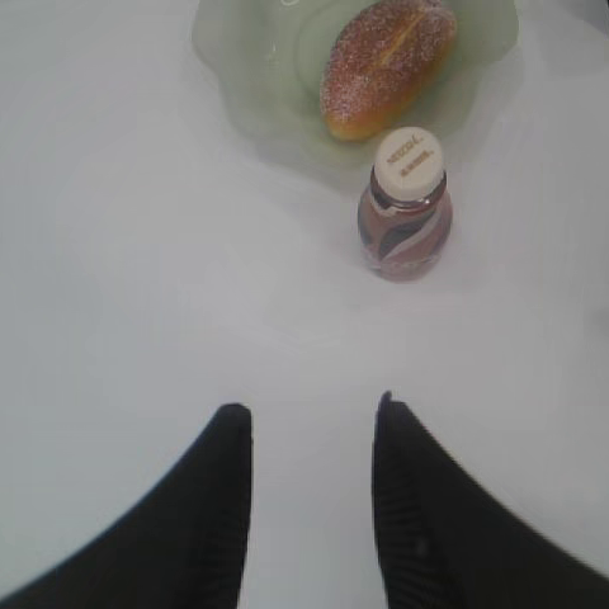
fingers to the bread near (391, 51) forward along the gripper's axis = 33 cm.
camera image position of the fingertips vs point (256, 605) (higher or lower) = Higher.
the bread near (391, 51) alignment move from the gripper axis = 5 cm right, then 7 cm up.
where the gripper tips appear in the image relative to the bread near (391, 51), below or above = Below.
